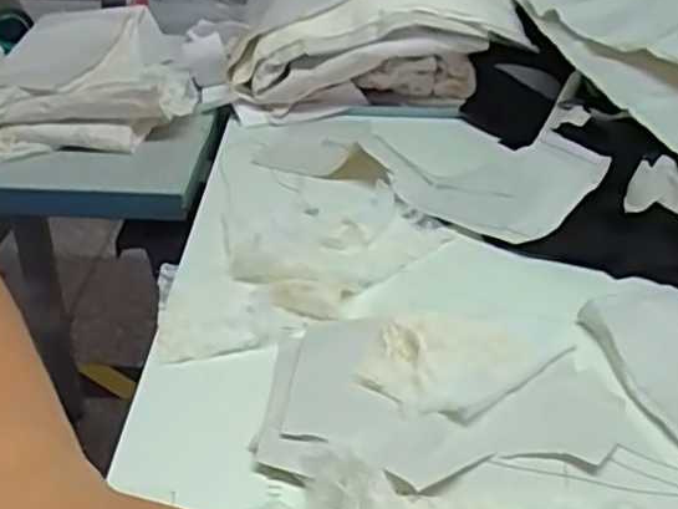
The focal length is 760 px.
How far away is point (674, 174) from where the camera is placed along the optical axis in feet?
1.766

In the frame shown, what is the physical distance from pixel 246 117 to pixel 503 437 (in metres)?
0.473

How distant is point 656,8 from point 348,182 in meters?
0.364

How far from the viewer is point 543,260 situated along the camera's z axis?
0.540 metres

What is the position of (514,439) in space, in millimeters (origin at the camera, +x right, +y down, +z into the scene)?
(84, 89, 366)

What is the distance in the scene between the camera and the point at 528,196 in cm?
57.4

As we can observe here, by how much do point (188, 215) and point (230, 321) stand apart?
17.5 centimetres

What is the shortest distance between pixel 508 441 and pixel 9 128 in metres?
0.487

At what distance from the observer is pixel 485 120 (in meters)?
0.748

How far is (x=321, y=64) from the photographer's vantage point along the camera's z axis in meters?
0.725

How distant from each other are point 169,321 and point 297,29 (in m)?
0.378

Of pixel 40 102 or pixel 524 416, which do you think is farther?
pixel 40 102

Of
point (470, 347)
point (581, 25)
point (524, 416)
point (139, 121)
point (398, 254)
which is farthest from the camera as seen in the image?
point (581, 25)

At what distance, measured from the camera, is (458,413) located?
37.7 centimetres

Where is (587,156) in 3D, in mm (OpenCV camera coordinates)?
(191, -75, 596)

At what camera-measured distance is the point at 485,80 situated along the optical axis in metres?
0.777

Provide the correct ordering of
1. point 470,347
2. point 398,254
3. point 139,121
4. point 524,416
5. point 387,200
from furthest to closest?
1. point 139,121
2. point 387,200
3. point 398,254
4. point 470,347
5. point 524,416

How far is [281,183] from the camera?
2.070 ft

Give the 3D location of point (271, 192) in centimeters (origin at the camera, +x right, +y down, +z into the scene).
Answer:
(-5.5, -5.0, 61.9)

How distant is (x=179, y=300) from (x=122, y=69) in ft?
1.163

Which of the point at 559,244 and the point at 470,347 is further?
the point at 559,244

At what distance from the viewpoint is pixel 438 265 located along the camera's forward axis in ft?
1.744
